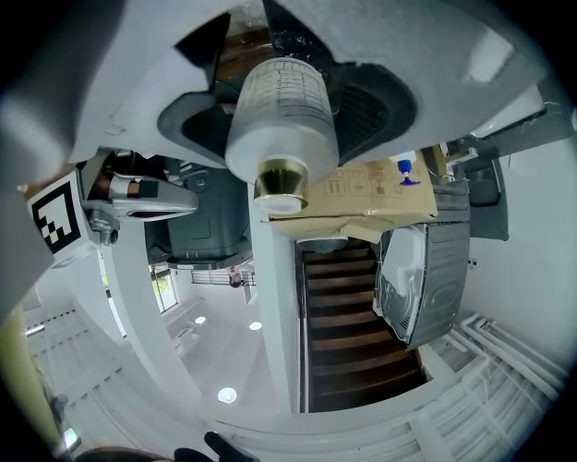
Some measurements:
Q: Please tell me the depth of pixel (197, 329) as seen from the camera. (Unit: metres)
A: I'd say 4.75m.
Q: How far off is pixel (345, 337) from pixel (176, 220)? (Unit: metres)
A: Best guess: 1.88m.
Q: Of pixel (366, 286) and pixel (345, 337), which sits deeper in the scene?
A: Pixel (366, 286), by depth.
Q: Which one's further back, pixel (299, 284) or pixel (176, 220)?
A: Pixel (299, 284), it's more distant.
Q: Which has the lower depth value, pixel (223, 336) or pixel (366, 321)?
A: Closer: pixel (366, 321)
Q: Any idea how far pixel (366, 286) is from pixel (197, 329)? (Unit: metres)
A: Somewhere around 6.96m.
